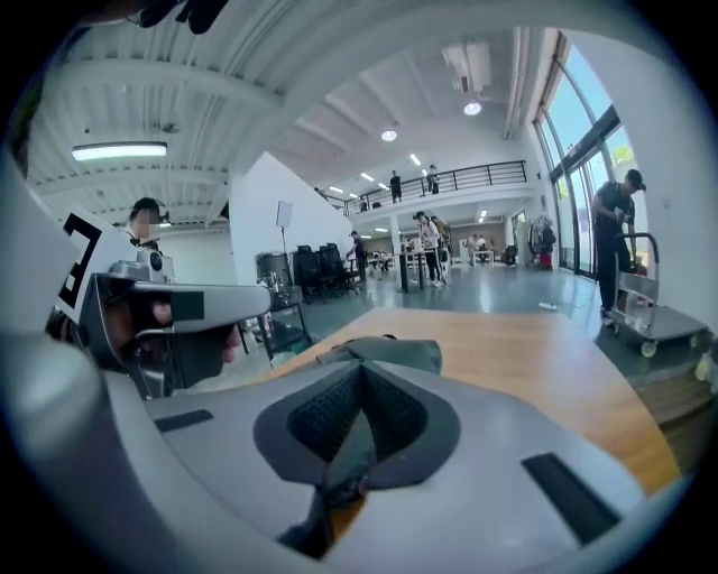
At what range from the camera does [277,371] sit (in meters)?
0.497

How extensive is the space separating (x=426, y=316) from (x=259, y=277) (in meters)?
2.987

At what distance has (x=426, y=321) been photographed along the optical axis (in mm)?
796

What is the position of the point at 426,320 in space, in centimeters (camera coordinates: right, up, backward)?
(32.6, -20.3, -81.1)

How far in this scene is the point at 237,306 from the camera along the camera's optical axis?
4.35 inches

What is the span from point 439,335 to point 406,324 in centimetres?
18.2

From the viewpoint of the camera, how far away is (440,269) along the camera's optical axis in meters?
3.404

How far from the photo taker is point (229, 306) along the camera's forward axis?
0.106 m

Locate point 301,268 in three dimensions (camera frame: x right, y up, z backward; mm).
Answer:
(-1258, 237, -3373)

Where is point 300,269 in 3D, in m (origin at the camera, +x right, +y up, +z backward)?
(-1.285, 0.214, -3.380)

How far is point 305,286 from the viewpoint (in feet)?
11.338

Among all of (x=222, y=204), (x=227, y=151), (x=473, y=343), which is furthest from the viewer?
(x=222, y=204)

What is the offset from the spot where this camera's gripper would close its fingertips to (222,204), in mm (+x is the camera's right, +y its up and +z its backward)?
(-3292, 1838, -3033)

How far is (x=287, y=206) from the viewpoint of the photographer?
262.7 cm

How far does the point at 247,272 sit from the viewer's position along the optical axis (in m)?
2.655

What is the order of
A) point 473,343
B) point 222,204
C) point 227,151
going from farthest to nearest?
point 222,204 > point 227,151 > point 473,343

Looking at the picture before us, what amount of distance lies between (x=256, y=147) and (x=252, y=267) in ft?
6.439

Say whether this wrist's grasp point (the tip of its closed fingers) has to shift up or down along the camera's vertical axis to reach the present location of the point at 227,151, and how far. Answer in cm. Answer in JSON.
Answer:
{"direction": "up", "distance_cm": 205.5}

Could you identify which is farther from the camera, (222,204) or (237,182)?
(222,204)

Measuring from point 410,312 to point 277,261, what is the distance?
2.859m

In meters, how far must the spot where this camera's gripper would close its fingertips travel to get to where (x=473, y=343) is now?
0.625

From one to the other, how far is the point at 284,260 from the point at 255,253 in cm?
57.0

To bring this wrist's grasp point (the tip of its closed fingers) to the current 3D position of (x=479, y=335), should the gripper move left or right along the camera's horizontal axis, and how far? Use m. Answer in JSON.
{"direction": "right", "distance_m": 0.472}

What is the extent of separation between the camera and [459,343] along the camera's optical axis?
0.557 metres

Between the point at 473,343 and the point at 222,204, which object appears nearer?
the point at 473,343

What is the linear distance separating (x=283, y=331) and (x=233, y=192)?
8.039 ft
